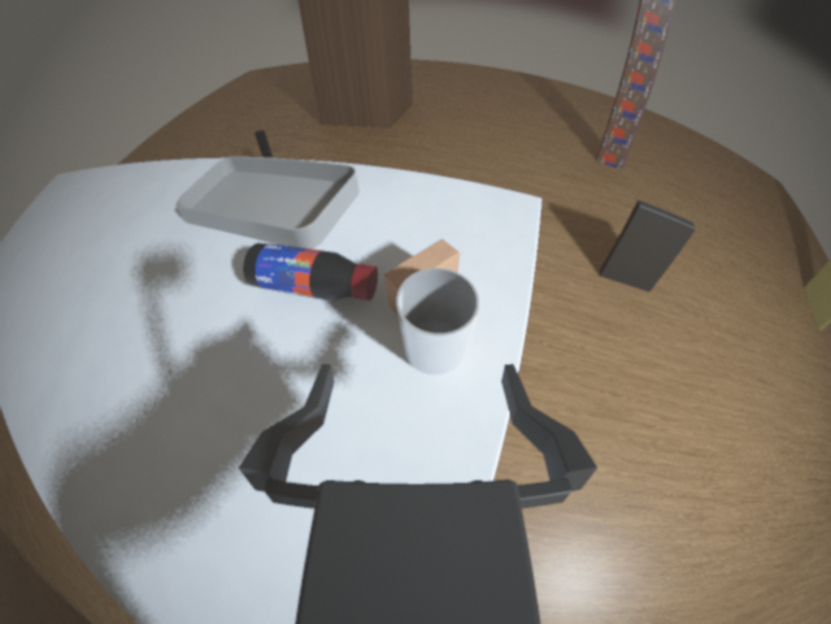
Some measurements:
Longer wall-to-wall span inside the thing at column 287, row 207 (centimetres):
24.0
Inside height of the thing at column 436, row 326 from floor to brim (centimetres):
6.3
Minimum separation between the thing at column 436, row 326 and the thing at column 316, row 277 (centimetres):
3.9
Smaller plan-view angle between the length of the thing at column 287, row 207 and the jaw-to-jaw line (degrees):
20
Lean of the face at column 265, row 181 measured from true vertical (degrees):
89
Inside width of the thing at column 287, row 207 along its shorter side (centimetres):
11.5
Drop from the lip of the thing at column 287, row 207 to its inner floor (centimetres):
2.8
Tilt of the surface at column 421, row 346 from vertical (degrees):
1
